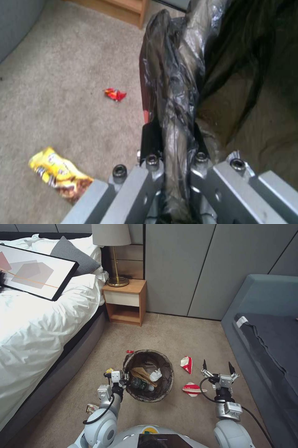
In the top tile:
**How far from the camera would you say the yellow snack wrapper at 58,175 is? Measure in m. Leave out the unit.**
0.393

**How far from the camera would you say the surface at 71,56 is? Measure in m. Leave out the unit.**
0.634

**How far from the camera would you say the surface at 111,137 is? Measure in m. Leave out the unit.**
0.501

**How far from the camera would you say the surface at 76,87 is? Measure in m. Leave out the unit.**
0.563

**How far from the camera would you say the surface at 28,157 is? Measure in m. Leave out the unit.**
0.413

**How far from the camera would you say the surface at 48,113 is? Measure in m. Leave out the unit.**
0.486

